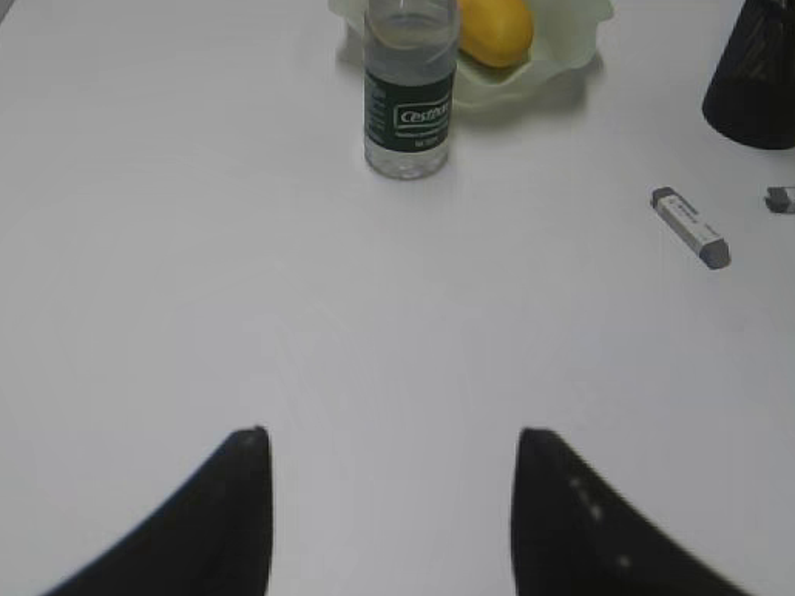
How far ahead along the tool axis is the bottle seen at column 408, row 85 from the TCP in inches? Number only.
Answer:
14.7
What lateral and vertical jog brings the TCP onto the line toward the bottle seen at column 408, row 85 in inches? Number only. Use signs: + is right and down.
Answer:
[+0.6, -0.7]
